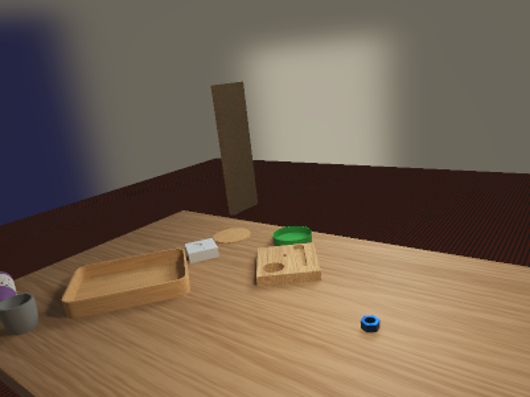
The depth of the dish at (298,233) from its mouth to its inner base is 1.7 centimeters.
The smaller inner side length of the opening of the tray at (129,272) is 15.8 centimeters.
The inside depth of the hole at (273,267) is 1.9 centimeters.
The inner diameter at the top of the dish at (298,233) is 9.0 centimeters.
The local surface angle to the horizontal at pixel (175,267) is 2 deg.
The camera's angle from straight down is 74 deg.
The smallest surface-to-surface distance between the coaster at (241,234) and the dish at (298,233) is 7.5 centimeters.
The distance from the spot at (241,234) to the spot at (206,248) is 13.4 centimeters.
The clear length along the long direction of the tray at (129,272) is 22.1 centimeters.
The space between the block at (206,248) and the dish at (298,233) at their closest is 13.2 centimeters.
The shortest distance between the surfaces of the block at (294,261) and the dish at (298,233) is 2.0 centimeters.
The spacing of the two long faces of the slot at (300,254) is 2.2 centimeters.
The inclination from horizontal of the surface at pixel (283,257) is 1 deg.
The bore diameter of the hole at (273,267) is 4.3 centimeters.
